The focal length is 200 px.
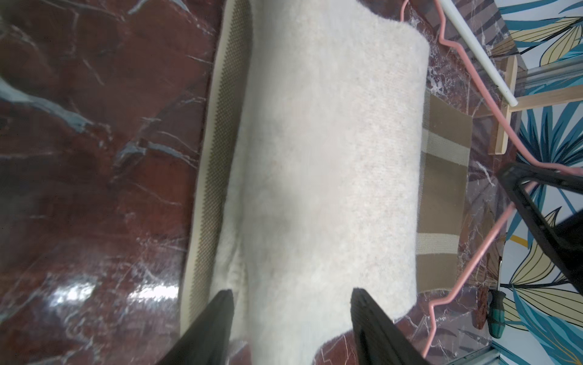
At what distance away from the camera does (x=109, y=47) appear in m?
0.132

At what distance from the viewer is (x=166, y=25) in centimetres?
14.7

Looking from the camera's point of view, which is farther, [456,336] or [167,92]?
[456,336]

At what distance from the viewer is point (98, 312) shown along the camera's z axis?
13.5 centimetres

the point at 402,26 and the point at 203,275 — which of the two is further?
the point at 402,26

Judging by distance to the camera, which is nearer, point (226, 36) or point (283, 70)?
point (283, 70)

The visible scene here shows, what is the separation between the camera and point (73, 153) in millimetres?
126

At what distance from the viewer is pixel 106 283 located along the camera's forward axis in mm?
136

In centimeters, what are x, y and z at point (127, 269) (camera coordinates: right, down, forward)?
(-11.4, 5.7, 14.1)

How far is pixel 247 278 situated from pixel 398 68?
221 millimetres

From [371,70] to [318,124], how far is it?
7.8 centimetres

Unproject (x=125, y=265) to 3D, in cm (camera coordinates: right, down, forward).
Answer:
(-11.4, 5.4, 14.1)

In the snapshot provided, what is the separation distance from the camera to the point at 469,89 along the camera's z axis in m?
0.397

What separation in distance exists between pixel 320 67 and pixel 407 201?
0.155 metres

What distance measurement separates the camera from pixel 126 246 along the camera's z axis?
14.1cm

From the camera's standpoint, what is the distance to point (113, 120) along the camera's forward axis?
13.5 cm

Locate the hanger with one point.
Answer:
[470, 268]

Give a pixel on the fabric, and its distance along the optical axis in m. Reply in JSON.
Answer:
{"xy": [331, 158], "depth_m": 0.157}

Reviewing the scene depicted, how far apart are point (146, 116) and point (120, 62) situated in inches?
1.34
